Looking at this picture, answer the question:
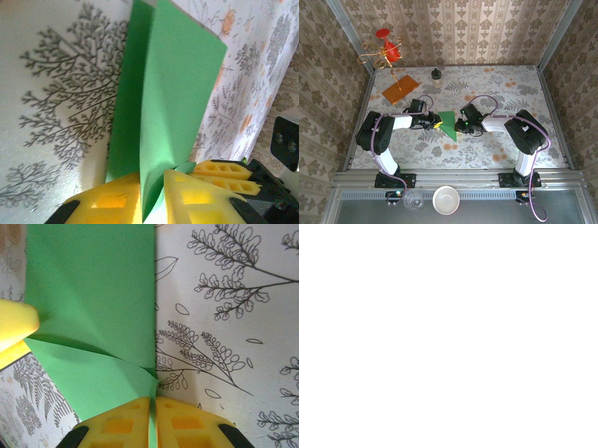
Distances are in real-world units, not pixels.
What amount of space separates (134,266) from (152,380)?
5.5 centimetres

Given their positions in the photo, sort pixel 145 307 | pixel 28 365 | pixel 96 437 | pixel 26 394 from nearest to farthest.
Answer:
pixel 96 437
pixel 145 307
pixel 28 365
pixel 26 394

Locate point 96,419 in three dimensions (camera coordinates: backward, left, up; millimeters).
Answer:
(-68, 20, -31)

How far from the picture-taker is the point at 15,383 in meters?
0.228

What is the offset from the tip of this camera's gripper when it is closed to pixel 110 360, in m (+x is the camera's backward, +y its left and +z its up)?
(-0.009, 0.024, 0.022)

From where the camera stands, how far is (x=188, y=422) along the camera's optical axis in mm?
71

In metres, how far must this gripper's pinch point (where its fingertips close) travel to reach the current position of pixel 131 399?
0.013

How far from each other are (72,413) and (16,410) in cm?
15.8

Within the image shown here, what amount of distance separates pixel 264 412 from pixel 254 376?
0.045 ft

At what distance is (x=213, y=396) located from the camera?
7.5 cm

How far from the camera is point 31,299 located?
5.33 inches

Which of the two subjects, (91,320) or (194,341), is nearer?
(194,341)

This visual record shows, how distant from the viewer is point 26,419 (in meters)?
0.229

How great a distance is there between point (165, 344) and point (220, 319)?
27 millimetres

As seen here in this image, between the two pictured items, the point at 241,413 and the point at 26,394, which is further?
the point at 26,394

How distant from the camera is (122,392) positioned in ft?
0.336

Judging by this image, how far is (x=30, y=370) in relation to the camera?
190mm

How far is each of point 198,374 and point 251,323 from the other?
0.095 feet

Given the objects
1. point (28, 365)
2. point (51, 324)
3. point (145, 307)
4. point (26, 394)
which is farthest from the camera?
point (26, 394)

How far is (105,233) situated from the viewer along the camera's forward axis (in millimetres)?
90

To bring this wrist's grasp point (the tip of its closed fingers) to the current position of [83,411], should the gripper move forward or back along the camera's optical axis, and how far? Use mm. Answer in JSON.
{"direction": "forward", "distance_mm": 32}

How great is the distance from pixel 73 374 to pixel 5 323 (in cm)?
4.9

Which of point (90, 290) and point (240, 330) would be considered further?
point (90, 290)

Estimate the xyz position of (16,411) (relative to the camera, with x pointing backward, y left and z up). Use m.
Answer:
(-0.247, 0.184, -0.104)

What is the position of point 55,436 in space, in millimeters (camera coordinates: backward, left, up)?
(-184, 98, -102)

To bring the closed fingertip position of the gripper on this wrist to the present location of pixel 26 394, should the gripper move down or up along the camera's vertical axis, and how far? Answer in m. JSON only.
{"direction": "down", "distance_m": 0.033}

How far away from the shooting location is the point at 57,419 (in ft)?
0.565
